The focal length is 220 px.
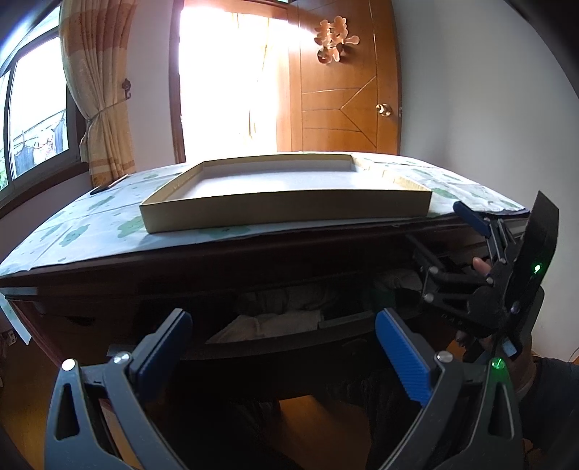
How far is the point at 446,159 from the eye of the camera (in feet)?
2.37

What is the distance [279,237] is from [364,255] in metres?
0.08

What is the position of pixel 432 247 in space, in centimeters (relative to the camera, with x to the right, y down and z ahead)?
(16.6, -0.1, 20.6)

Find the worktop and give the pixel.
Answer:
(91, 224)

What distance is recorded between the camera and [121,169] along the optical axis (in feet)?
2.67

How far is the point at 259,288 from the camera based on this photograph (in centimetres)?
18.7

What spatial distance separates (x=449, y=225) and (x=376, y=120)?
92.1cm

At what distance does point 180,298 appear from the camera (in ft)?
0.60

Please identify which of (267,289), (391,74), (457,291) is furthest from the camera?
(391,74)

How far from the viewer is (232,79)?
2.23 meters

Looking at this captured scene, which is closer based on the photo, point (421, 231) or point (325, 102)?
point (421, 231)

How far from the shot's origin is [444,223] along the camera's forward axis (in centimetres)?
19.8

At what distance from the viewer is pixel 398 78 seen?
2.202 ft

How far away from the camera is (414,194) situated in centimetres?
18.5

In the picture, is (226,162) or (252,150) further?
(252,150)

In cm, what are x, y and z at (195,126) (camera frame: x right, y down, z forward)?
(-110.0, -150.7, 230.3)

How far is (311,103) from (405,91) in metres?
0.58

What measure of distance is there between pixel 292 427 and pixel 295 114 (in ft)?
5.34
